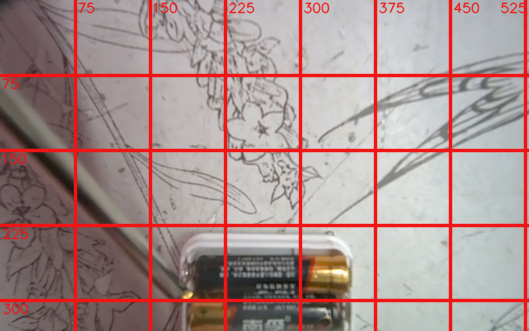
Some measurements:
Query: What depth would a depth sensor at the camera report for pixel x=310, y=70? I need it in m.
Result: 0.098
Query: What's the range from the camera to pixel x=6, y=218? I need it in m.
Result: 0.099
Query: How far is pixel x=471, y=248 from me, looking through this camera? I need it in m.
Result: 0.092
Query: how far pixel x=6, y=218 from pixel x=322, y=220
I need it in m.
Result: 0.107
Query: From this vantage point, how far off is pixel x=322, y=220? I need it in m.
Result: 0.095
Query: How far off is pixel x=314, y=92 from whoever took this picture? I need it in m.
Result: 0.097
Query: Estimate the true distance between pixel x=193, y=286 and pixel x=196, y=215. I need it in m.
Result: 0.024
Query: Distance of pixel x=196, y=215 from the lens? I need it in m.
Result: 0.097
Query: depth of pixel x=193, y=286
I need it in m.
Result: 0.079
